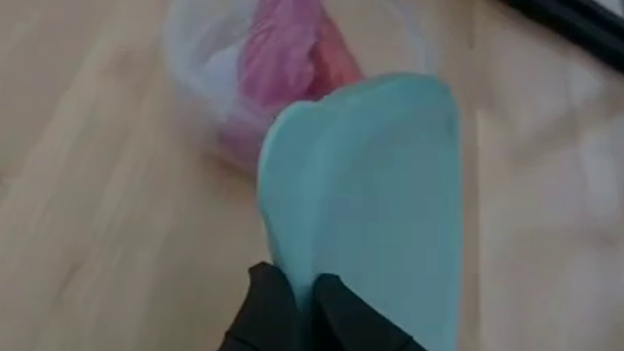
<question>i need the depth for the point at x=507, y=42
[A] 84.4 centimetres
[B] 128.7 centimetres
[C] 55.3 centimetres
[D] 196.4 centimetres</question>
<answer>[C]</answer>
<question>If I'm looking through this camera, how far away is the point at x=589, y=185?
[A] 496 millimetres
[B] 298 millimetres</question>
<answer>[A]</answer>
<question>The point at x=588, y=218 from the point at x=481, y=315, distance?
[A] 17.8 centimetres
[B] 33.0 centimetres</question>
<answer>[A]</answer>
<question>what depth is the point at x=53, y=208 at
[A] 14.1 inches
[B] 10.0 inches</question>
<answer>[B]</answer>
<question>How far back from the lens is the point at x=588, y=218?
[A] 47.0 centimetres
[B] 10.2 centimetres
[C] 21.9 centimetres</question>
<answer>[A]</answer>
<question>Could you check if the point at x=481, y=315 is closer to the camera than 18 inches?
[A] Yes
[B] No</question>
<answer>[A]</answer>
